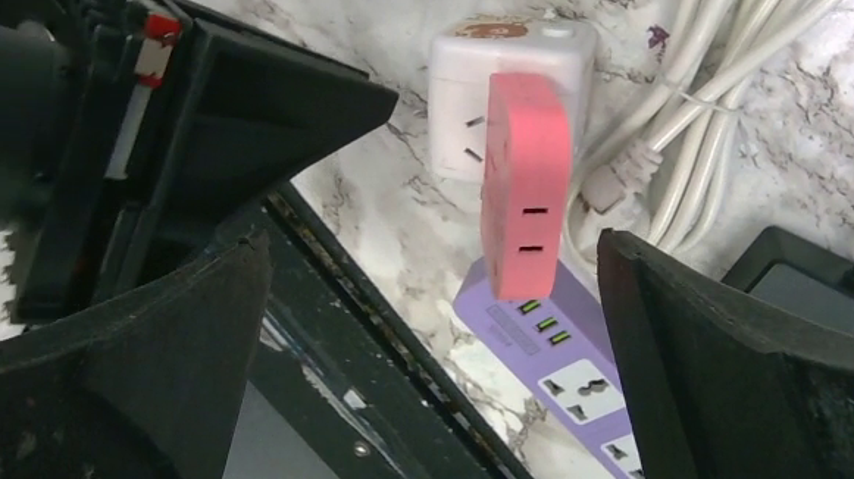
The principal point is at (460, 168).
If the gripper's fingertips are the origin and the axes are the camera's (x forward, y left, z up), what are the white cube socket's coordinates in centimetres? 5.4, -1.5, 6.3
